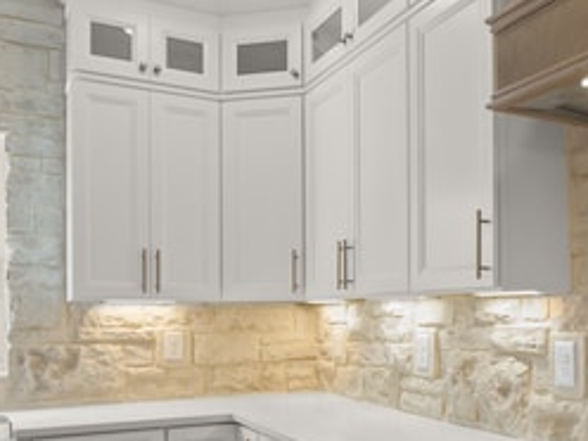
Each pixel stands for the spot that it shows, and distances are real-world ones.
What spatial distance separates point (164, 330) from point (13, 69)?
1.37 metres

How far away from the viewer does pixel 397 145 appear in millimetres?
2563

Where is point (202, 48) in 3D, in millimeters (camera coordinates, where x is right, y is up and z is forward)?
(-390, 792, 3662)

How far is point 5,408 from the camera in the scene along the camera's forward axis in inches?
138

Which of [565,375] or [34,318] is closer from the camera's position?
[565,375]

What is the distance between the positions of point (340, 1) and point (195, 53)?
2.73 feet

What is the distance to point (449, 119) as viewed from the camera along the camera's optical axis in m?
2.25

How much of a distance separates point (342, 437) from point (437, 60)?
4.24ft

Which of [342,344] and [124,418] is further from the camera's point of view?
[342,344]

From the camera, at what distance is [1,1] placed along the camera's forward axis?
3736 mm

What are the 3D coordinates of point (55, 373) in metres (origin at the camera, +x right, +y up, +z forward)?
(-1.07, -0.72, 3.59)

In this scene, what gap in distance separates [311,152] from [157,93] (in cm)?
76

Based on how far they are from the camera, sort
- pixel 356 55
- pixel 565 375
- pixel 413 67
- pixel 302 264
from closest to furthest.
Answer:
pixel 565 375 → pixel 413 67 → pixel 356 55 → pixel 302 264

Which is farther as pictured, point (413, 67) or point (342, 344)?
point (342, 344)

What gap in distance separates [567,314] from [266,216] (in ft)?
5.70

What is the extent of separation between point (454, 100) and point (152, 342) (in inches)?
85.0

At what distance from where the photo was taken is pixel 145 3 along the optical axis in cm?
360

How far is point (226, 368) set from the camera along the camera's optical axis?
385cm

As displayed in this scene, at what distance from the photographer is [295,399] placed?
11.8ft

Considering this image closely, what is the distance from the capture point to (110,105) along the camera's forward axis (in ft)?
11.5

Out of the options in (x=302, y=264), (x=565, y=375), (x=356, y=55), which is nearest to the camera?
(x=565, y=375)

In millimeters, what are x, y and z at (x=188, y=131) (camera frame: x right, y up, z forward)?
(-453, 397, 3579)

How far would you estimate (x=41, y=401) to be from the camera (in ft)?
11.7
